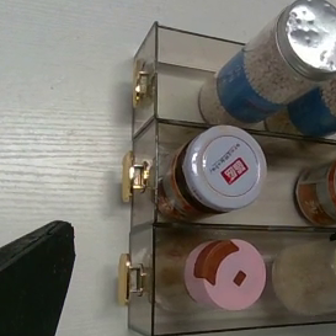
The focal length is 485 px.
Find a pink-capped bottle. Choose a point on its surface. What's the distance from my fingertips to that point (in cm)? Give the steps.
Where the fingertips would meet: at (204, 233), depth: about 14.9 cm
Pink-capped bottle: at (225, 271), depth: about 31.6 cm
Ahead = object depth - fingertip depth = 31.6 - 14.9 = 16.7 cm
Right of the fingertips: about 0.8 cm
Down from the fingertips: about 4.3 cm
Straight-line distance = sqrt(ahead^2 + right^2 + down^2) = sqrt(16.7^2 + 0.8^2 + 4.3^2) = 17.3 cm
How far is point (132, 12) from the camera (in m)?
0.442
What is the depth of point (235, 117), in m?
0.418
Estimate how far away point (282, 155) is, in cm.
47.9
